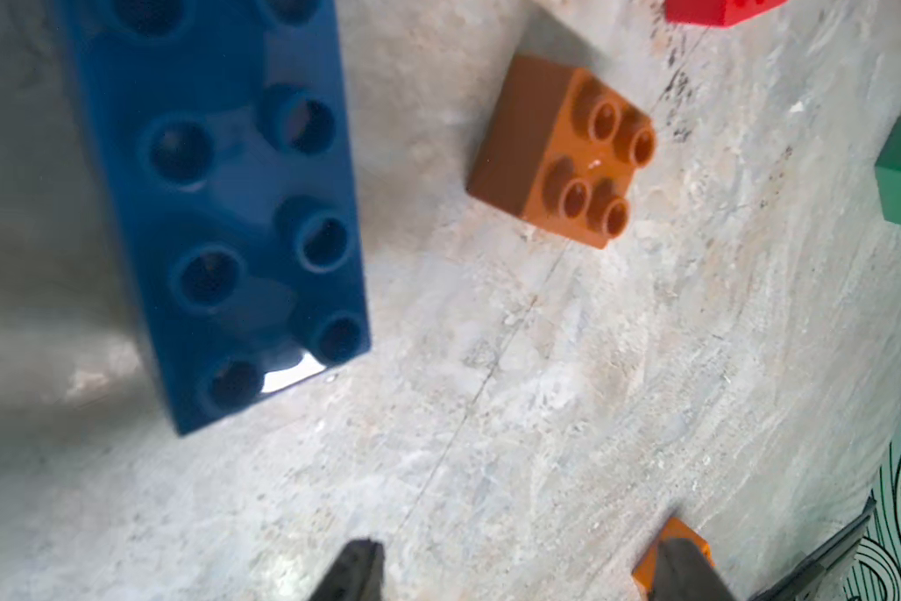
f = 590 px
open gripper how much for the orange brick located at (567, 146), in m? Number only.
0.036
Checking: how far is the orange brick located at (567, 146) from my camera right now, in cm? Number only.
12.4
